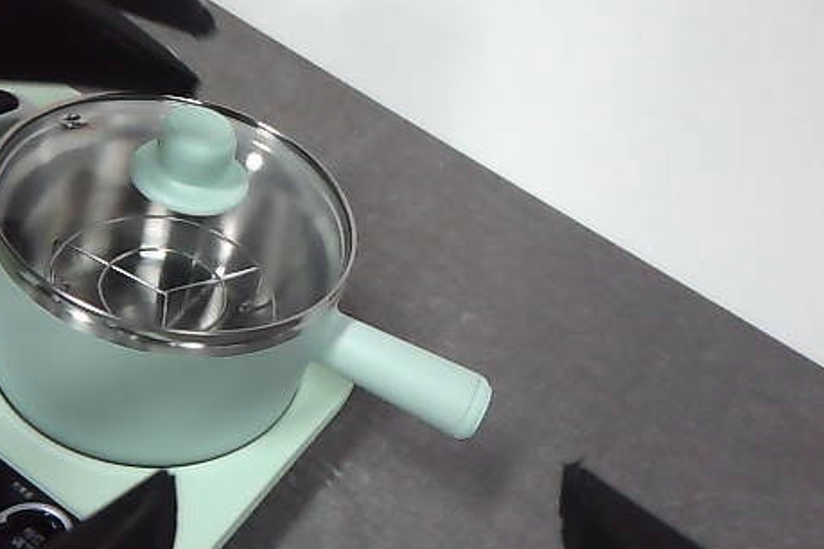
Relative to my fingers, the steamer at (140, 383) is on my left.
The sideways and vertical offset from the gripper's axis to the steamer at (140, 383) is 4in left and 3in down.
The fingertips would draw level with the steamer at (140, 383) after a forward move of 7in.
